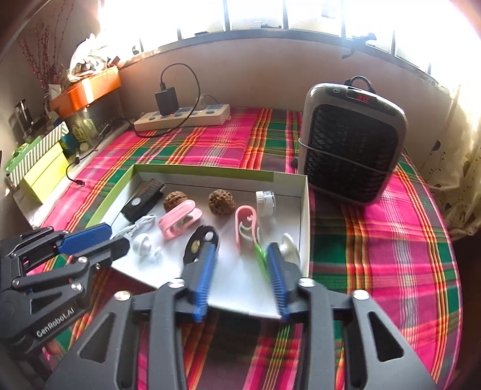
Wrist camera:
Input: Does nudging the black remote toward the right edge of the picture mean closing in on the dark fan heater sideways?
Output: yes
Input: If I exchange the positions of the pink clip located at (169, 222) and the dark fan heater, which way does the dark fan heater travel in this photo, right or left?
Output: left
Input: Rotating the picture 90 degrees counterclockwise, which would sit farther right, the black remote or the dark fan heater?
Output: the black remote
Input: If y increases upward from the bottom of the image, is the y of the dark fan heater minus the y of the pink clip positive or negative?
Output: positive
